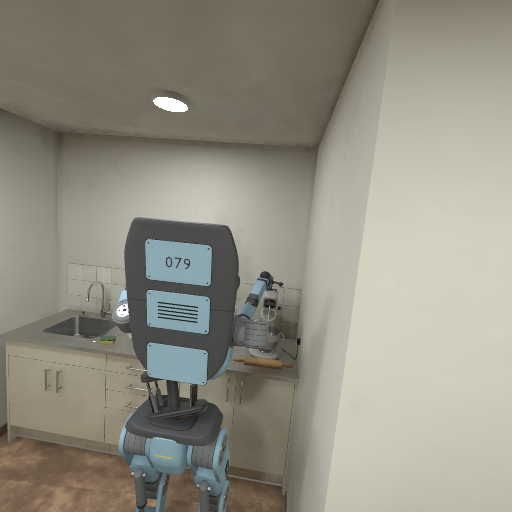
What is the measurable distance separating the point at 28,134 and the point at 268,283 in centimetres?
225.7

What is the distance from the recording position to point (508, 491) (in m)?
0.702

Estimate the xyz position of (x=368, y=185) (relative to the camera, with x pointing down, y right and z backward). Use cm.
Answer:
(-17.7, 28.3, -66.9)

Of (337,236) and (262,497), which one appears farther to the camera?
(262,497)

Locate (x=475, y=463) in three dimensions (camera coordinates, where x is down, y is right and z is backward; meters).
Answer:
(0.548, 0.580, -0.704)

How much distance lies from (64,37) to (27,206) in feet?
5.471

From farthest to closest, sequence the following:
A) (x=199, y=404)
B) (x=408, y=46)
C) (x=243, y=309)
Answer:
1. (x=243, y=309)
2. (x=199, y=404)
3. (x=408, y=46)

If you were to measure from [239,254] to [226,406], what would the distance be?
3.831ft

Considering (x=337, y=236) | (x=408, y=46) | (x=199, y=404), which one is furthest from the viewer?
(x=199, y=404)

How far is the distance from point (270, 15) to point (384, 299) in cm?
93.0

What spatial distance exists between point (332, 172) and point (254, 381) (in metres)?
1.426

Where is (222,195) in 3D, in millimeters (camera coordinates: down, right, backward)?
(-521, -288, -2292)

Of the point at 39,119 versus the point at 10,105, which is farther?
the point at 39,119

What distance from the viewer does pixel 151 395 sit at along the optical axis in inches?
43.07

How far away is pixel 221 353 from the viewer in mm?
1024

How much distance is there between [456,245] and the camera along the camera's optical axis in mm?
650

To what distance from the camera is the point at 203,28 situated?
3.037 feet

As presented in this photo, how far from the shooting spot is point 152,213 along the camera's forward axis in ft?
7.807

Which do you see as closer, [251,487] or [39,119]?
[251,487]

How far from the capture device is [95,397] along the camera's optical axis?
1.980 meters

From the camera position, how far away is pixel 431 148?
63.2cm

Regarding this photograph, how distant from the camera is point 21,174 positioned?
2113 millimetres

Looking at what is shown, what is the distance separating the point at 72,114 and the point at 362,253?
2.250 metres
